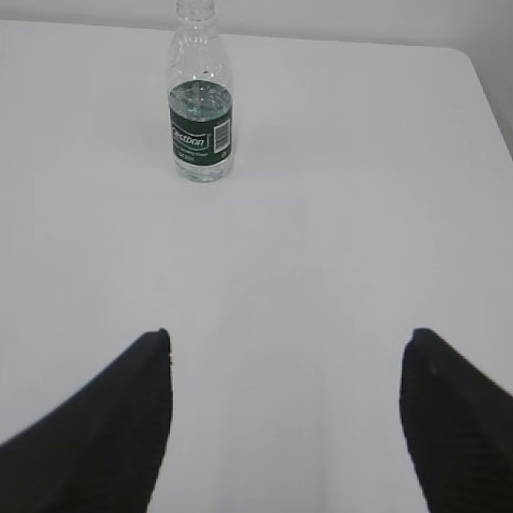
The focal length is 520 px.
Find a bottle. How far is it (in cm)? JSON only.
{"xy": [201, 102], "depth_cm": 44.3}
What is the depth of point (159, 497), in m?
0.332
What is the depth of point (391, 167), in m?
0.557
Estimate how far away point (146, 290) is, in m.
0.431
